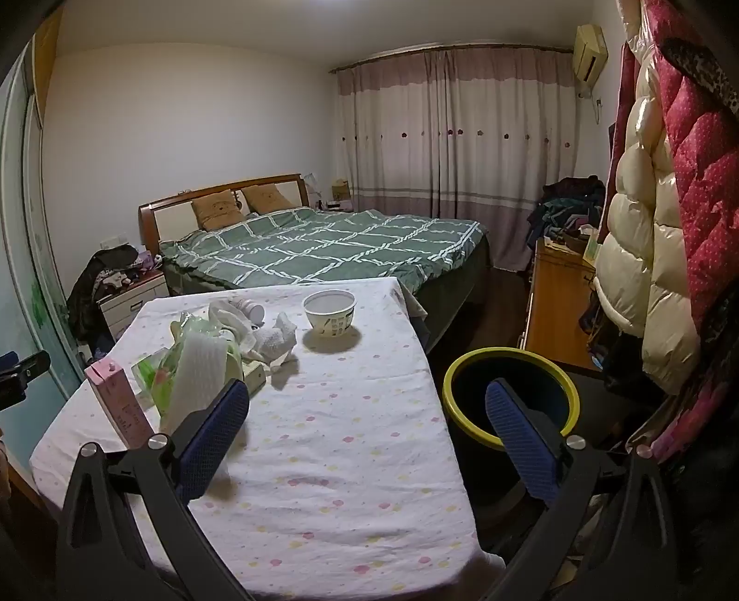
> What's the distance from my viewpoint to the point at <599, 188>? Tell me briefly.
The depth is 1.65 m.
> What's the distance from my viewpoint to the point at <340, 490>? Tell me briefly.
The depth is 0.22 m.
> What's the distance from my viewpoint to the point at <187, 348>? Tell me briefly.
The depth is 0.24 m.
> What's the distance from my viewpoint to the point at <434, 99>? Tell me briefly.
The depth is 2.50 m.
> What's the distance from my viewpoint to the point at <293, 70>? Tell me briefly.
The depth is 2.51 m.
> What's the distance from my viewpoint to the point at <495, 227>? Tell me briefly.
The depth is 2.71 m.
